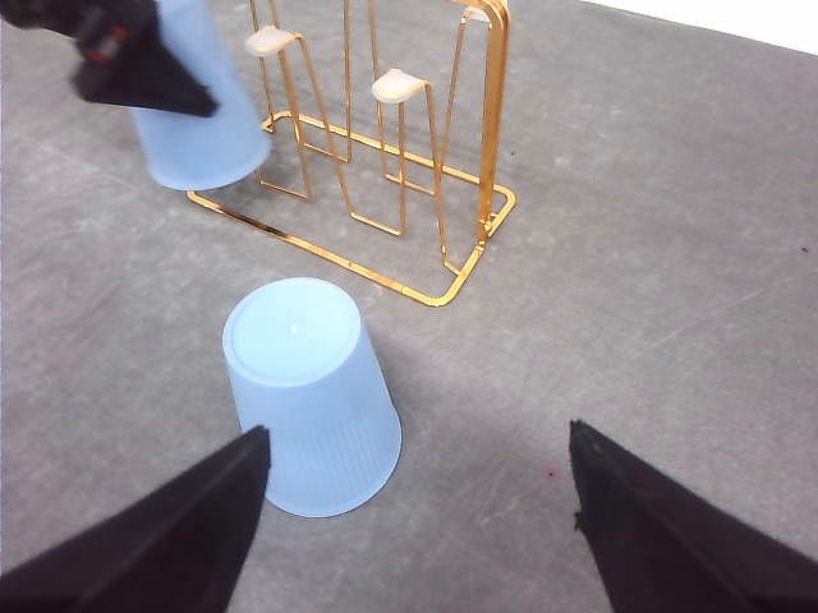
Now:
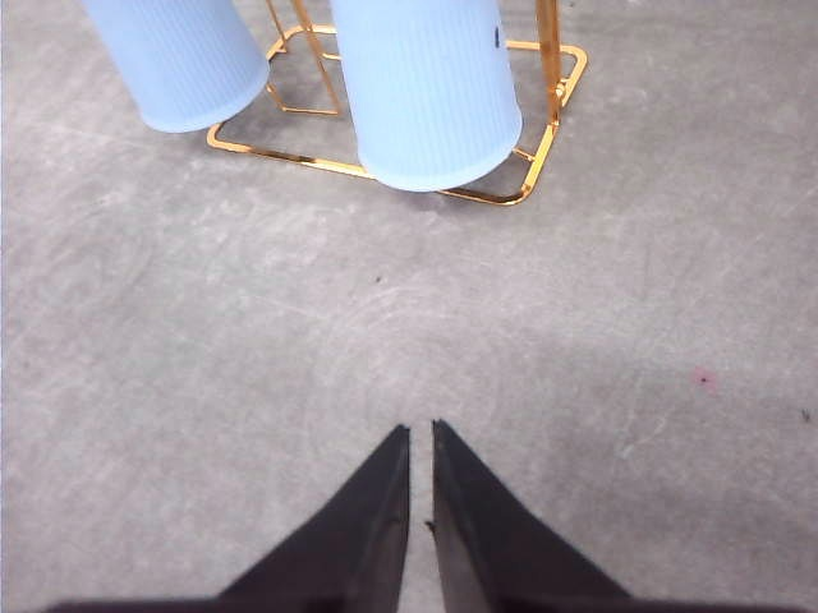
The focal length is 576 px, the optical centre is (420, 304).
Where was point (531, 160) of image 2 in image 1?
[457, 273]
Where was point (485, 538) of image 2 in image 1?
on the gripper
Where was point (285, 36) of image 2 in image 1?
[274, 117]
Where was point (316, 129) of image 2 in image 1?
[286, 206]
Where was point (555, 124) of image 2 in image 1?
[480, 249]
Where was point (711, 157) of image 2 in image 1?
[590, 302]
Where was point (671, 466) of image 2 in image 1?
[514, 538]
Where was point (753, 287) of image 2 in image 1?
[599, 409]
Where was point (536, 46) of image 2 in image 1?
[476, 181]
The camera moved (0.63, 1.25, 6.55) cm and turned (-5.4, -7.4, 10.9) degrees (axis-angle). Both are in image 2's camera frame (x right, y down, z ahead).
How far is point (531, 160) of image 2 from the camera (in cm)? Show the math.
In image 1: (457, 273)
Lens distortion: small
With the camera's turn undone = (457, 273) rotated by (5.4, 7.4, -10.9) degrees = (521, 204)
Shift in y = 204 - 160 = 44 px
Pixels from centre = 204 - 304 = -100 px
Depth = (focal length × move down - pixels from centre × move ahead) / shift = (576 × 1.25 - (-100) × 6.55) / 44 = (720 - (-655)) / 44 = 1375 / 44 = 31.2 cm
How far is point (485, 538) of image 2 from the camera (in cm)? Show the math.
In image 1: it moves with the camera, so can't triangulate
Depth ≈ 8.0 cm
